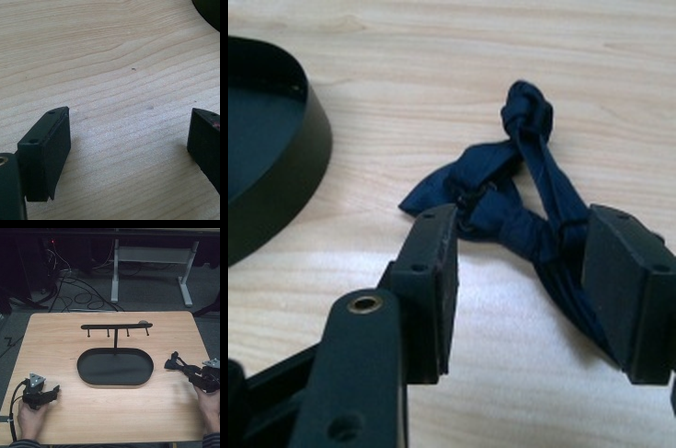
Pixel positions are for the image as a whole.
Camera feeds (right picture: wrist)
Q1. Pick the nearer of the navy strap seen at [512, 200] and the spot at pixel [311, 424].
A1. spot at pixel [311, 424]

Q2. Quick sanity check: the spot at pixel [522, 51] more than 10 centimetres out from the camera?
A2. Yes

